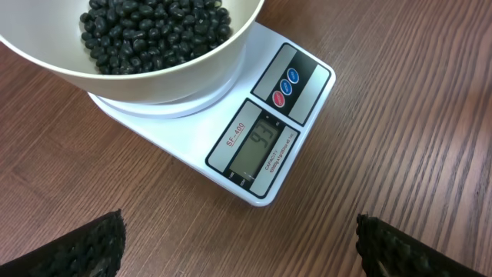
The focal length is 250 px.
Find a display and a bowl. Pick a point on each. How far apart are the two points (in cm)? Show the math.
Display: at (262, 138), depth ≈ 21.1 cm
Bowl: at (41, 28), depth ≈ 17.1 cm
Difference across the image ≈ 17.3 cm
Depth difference = 21.1 - 17.1 = 4.0 cm
Straight-line distance = √(difference across the image² + depth difference²) = √(17.3² + 4.0²) = 17.8 cm
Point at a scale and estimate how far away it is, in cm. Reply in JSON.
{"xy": [234, 129], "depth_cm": 20.8}
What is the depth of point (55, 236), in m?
0.191
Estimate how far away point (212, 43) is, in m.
0.198
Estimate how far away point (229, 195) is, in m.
0.213
